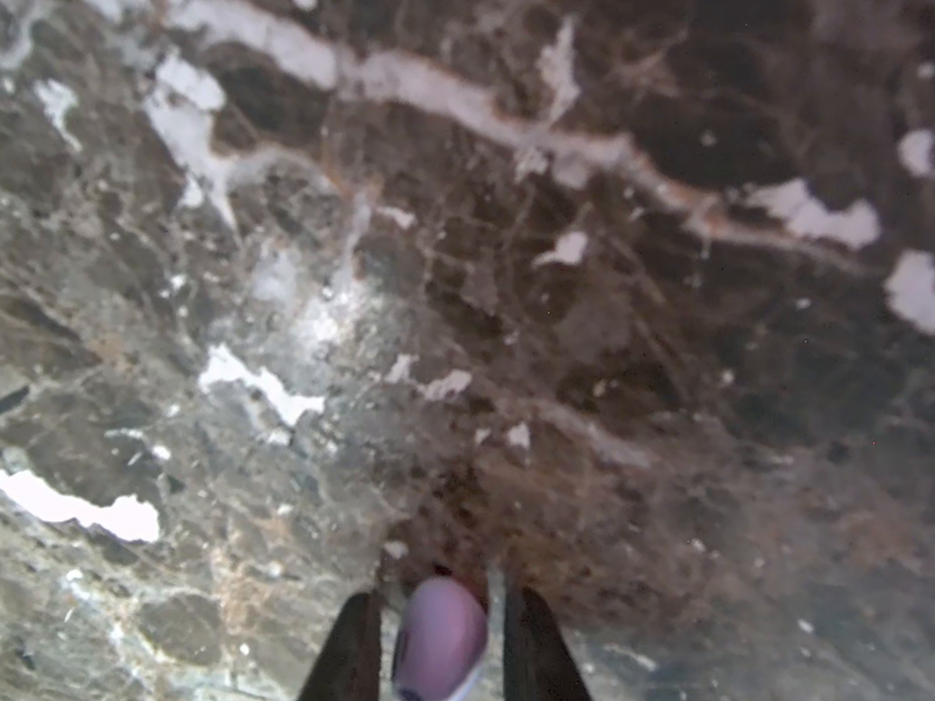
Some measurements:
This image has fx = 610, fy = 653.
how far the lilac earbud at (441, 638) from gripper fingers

0.4 centimeters

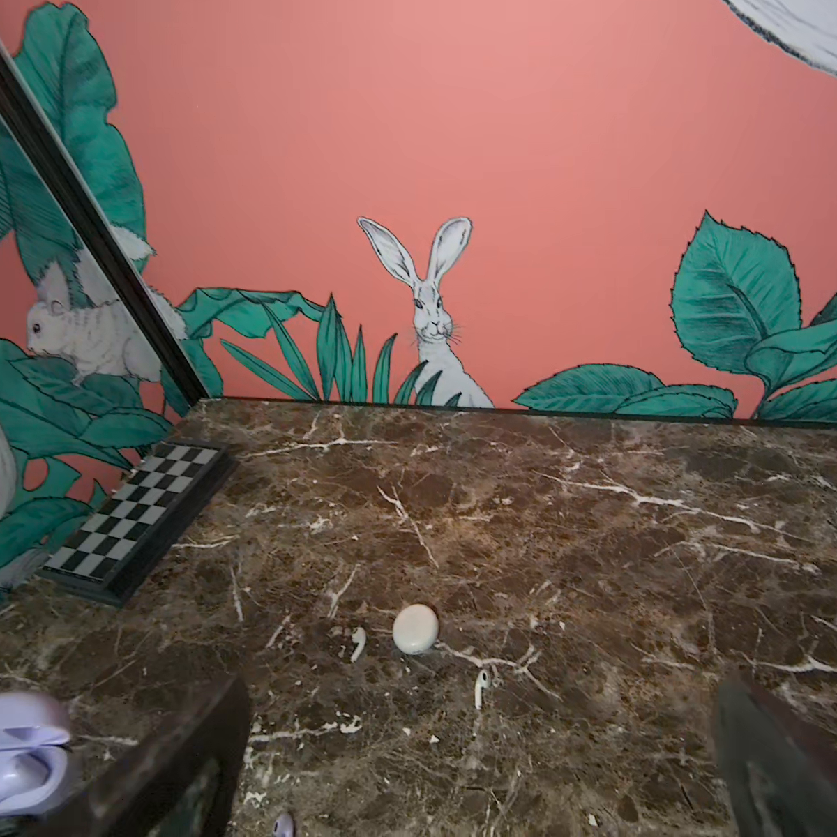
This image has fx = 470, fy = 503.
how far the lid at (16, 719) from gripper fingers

22.7 centimeters

